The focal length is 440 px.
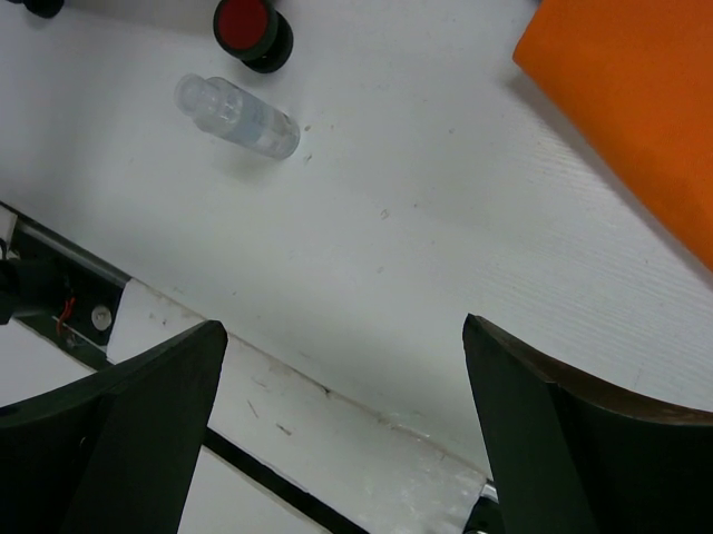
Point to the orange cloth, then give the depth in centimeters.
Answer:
(635, 100), 26.1 centimeters

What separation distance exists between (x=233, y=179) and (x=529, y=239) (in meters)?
0.274

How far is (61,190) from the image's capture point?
520mm

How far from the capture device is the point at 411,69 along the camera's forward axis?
1.164 feet

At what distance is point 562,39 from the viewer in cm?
26.8

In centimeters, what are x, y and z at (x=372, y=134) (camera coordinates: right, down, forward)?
(1.2, -11.4, 36.8)

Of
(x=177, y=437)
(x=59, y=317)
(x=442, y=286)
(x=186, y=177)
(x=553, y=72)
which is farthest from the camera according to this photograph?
(x=59, y=317)

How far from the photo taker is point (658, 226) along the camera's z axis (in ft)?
0.953

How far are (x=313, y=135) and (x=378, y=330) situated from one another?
0.181 m

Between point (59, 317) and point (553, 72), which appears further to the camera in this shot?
point (59, 317)

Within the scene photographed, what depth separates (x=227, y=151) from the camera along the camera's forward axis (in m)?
0.425

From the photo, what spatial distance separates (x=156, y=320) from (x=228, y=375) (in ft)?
0.346

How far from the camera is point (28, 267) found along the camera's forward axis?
1.527ft

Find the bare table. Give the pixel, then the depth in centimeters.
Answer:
(446, 223), 34.5 centimeters

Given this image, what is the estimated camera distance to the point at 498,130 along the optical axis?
330 millimetres

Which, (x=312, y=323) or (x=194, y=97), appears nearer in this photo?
(x=194, y=97)

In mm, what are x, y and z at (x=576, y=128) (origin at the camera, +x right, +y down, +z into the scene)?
(154, -100, 309)

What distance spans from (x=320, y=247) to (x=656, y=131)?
0.255m

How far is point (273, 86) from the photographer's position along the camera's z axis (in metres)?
0.405
